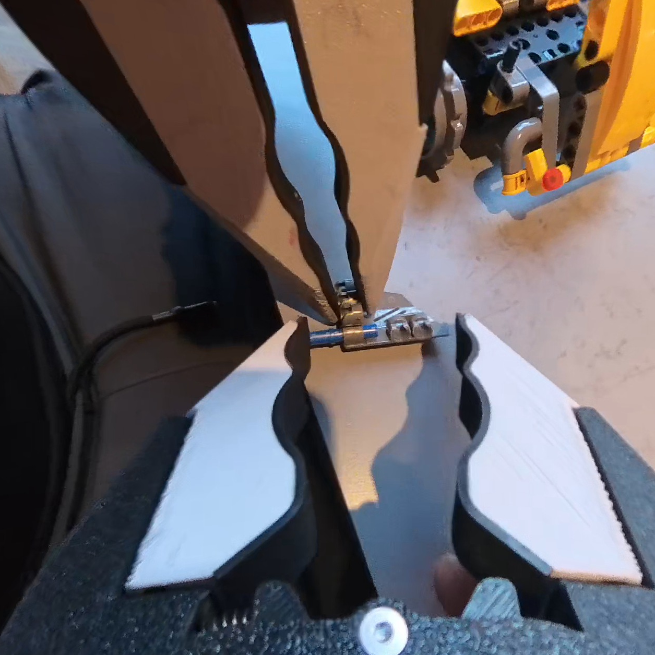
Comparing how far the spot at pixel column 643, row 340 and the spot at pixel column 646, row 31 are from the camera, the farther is the spot at pixel column 643, row 340.
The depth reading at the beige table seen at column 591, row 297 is 16.4 cm.
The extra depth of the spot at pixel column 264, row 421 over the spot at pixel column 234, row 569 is 3.0 cm.
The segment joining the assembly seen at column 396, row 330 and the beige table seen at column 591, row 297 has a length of 8.8 cm.
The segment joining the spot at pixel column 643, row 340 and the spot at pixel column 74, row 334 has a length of 28.1 cm.
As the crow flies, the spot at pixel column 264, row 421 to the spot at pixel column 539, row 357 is 11.5 cm.
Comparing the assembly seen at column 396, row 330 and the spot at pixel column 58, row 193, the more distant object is the spot at pixel column 58, row 193.
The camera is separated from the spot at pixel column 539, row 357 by 15.4 cm.
